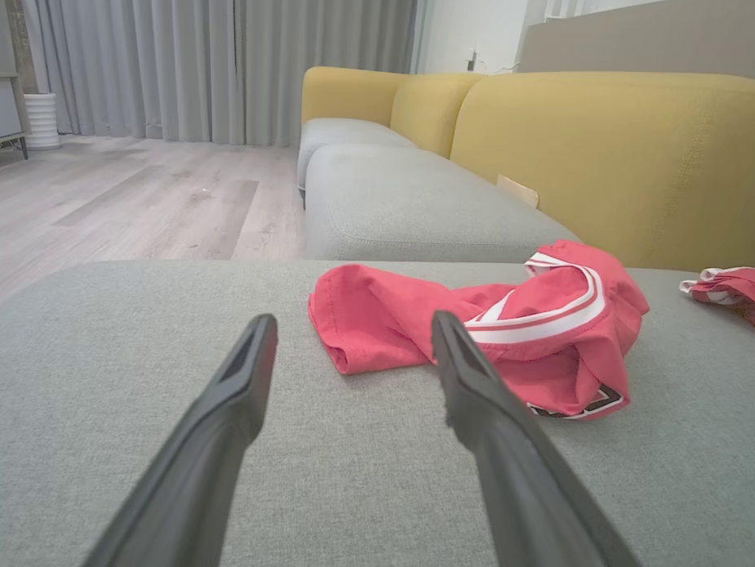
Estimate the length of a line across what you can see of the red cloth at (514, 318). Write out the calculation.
True span: about 24.9 cm
Opposite edges: (320, 278), (631, 343)
Apparent span = sqrt((631 - 320)^2 + (343 - 278)^2) = 318 px
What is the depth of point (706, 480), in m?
0.256
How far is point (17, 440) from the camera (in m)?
0.245
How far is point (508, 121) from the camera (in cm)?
125.3
